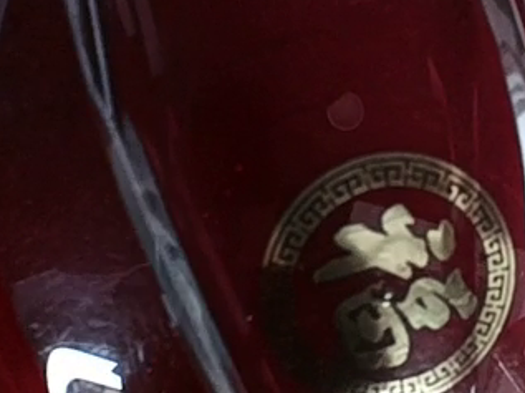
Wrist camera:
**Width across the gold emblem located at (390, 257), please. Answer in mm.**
about 52 mm

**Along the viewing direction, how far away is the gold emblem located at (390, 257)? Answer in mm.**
about 112 mm

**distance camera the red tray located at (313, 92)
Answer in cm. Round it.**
about 11 cm

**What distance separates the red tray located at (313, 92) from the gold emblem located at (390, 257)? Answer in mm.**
about 36 mm

